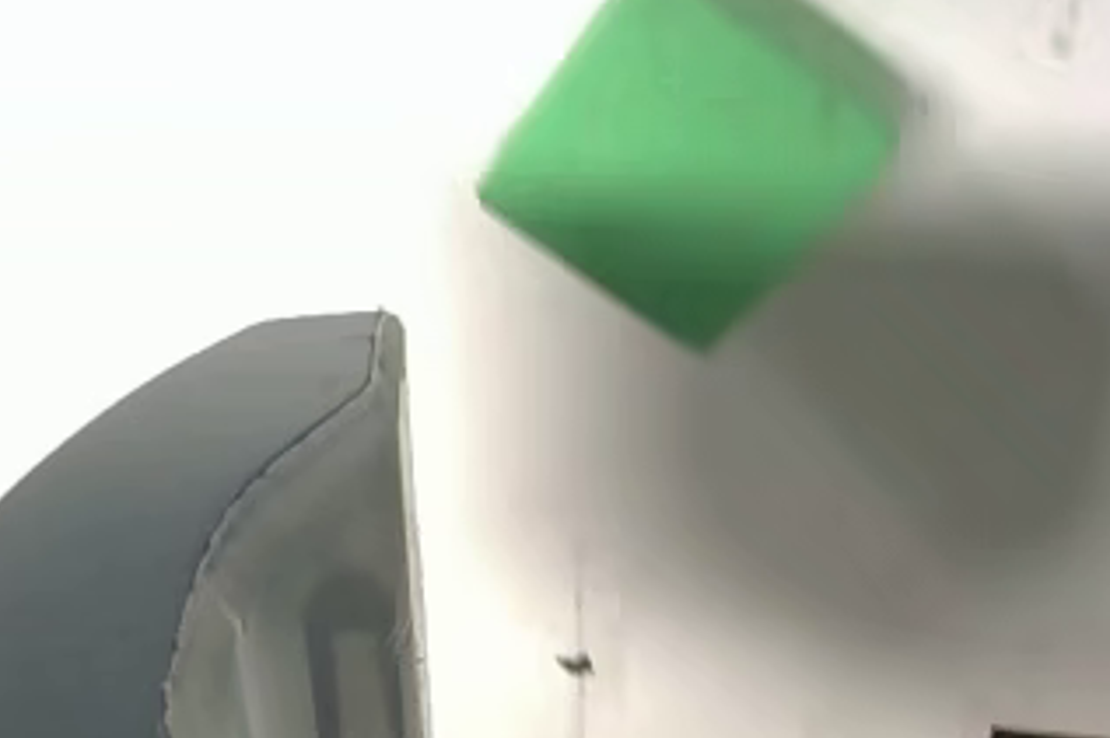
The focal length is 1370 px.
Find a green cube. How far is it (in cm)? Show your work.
Position in the image: (712, 127)
Opposite edges: (602, 284), (803, 2)
Size in the image = √((803 - 602)² + (284 - 2)²) = 346 px
Actual size ≈ 4.8 cm
Depth = focal length × actual size / size in the image = 1370 × 4.8 / 346 = 19.0 cm
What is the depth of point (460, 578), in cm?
27.4
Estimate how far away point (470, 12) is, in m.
0.215
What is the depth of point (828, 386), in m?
0.233
